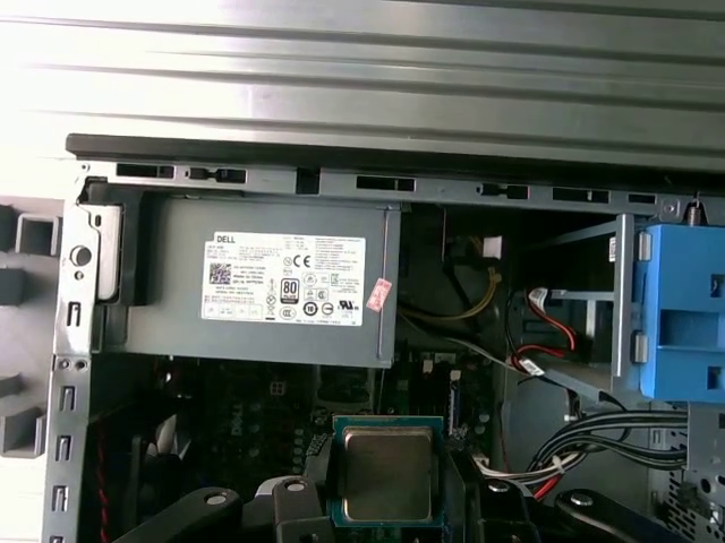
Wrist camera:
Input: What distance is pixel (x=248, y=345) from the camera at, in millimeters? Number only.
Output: 216
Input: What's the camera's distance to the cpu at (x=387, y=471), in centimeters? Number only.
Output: 15.0
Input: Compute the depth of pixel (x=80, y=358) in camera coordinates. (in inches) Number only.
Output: 7.9
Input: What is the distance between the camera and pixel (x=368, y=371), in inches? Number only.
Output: 13.9
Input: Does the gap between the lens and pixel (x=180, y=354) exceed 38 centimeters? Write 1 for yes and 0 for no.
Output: 0
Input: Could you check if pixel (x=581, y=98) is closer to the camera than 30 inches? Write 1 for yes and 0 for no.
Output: 1
